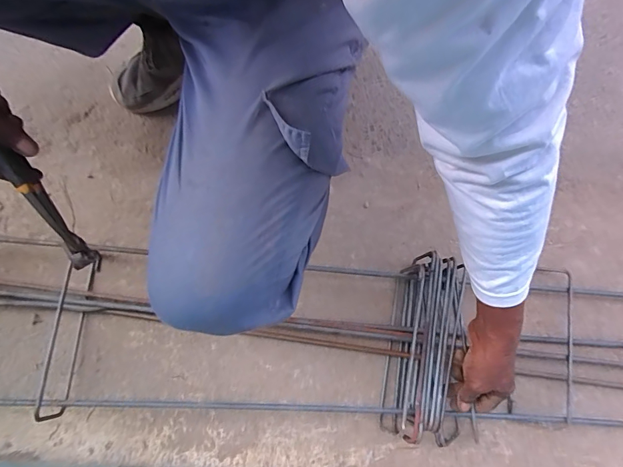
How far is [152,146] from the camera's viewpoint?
69.7cm

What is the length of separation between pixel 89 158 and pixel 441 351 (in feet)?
2.197

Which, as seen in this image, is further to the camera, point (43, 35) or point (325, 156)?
point (43, 35)

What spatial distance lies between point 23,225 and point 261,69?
1.827 feet

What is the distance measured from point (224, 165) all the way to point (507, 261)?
0.960 feet

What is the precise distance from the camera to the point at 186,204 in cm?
34.0

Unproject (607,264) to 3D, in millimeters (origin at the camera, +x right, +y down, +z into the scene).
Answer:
(525, 55, 685)

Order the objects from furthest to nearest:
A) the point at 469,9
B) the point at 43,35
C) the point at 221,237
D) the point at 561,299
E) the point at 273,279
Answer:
the point at 561,299
the point at 43,35
the point at 273,279
the point at 221,237
the point at 469,9

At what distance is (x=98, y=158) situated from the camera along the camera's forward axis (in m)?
0.688

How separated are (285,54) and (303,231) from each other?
0.171 meters

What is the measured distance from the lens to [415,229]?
689 millimetres

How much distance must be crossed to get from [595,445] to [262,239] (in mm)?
636

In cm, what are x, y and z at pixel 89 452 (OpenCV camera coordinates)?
(-32.3, 31.9, 56.2)

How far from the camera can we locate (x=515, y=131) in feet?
0.937

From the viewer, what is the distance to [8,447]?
1.816 ft

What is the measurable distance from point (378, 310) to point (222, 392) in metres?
0.280

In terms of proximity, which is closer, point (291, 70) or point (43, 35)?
point (291, 70)

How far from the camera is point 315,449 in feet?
1.910

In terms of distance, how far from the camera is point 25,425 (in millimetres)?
565

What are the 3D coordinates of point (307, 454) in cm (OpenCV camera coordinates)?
(-0.6, 33.2, 58.0)

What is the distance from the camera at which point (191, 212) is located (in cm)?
33.5

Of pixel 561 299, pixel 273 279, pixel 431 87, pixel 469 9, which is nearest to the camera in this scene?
pixel 469 9

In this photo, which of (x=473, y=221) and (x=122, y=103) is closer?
(x=473, y=221)
